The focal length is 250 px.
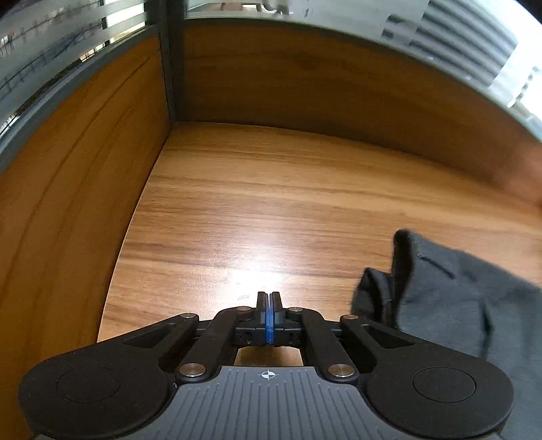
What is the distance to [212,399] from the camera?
0.158ft

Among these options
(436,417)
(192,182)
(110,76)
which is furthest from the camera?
(192,182)

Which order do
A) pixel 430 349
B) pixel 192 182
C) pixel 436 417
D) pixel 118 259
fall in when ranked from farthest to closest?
pixel 192 182 → pixel 118 259 → pixel 430 349 → pixel 436 417

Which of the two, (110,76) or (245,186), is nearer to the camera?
(110,76)

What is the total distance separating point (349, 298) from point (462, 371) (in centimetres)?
14.4

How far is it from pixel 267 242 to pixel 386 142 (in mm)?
220

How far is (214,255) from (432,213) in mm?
242

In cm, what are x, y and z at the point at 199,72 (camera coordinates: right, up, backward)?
(-7.6, 17.2, -23.1)

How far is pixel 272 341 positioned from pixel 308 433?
0.202 ft

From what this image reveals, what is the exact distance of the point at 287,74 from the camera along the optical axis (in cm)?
23.6

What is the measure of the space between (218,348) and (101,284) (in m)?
0.15

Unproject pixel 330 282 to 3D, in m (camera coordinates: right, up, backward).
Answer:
(0.048, -0.041, -0.197)

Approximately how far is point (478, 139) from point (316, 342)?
0.39 m

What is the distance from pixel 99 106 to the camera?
13.5 centimetres

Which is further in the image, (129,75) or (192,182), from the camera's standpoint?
(192,182)

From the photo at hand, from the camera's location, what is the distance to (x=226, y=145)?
0.27 m

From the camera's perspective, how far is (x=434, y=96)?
0.756 ft

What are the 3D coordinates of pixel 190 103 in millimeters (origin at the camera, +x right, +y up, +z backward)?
(-94, 151, -266)

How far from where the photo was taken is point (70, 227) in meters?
0.13

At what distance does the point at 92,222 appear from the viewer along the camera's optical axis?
6.14 inches

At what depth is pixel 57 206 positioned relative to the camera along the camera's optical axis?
113 mm

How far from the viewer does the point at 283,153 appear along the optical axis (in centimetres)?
27.1
